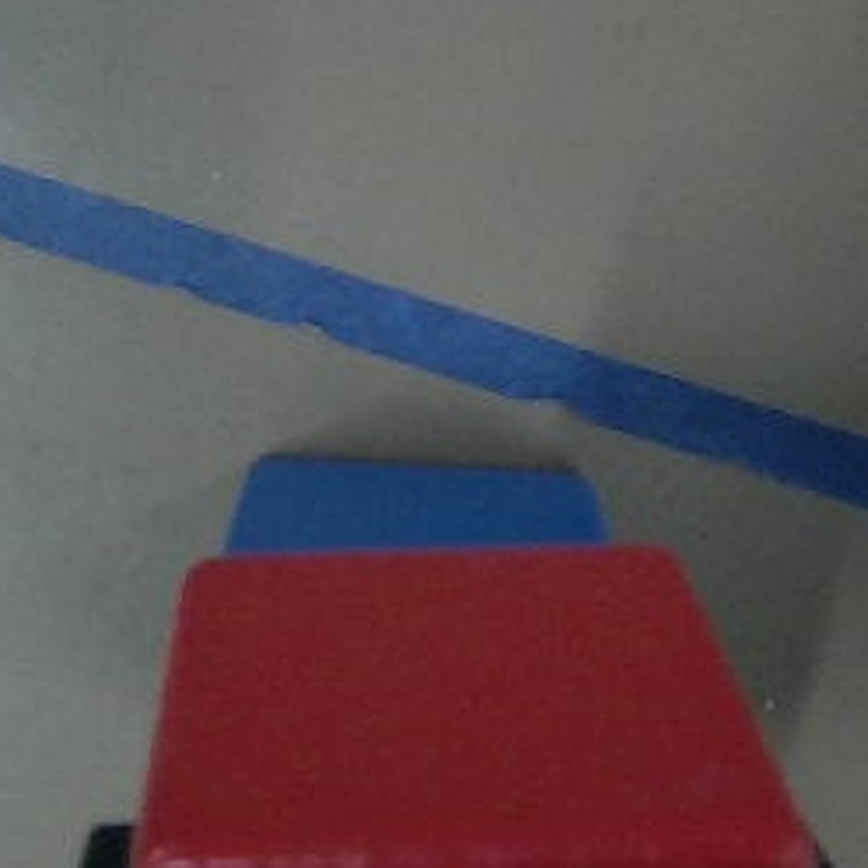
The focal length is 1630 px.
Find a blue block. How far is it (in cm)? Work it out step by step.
Location: (425, 512)
Endpoints: (236, 504), (596, 504)
Size in pixels = 596 - 236 = 360 px
Real size ≈ 4.8 cm
Distance from the camera = focal length × real size / size in pixels = 1630 × 4.8 / 360 = 21.7 cm
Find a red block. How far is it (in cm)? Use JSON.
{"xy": [470, 852], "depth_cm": 11.7}
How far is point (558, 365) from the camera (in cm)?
22.2
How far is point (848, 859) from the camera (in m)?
0.24
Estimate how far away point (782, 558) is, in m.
0.23
